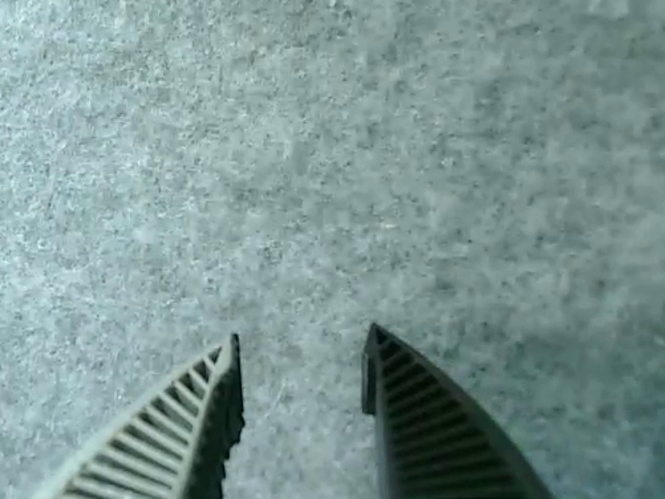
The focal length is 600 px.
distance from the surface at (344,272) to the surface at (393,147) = 35mm
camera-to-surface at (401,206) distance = 152mm
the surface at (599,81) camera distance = 145mm
